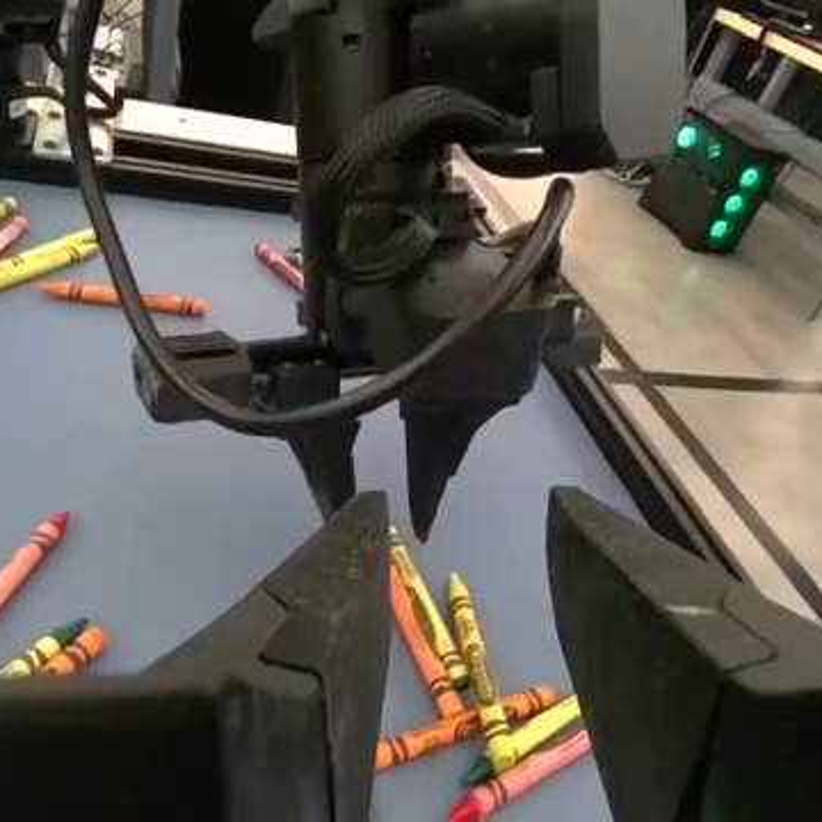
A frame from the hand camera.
- Would the fingertips move past the yellow crayon at column 482, row 683 with the gripper advancing 9.2in?
= Yes.
- To get to the yellow crayon at column 482, row 683 in this view, which way must the orange crayon at column 78, row 293 slide, left or right?
= right
- From the camera's perspective, does the hand sit right or left of the pink-red crayon at column 33, row 551?
= right
- The orange crayon at column 78, row 293 is the goal; which way does the pink-red crayon at column 33, row 551 move relative to the camera: farther or closer?
= farther
- what vertical direction in the picture gets the gripper closer to the yellow crayon at column 482, row 683, down or up?
= down
- When the pink-red crayon at column 33, row 551 is moved to the yellow crayon at column 482, row 683, is the motion up or down in the image?
= down
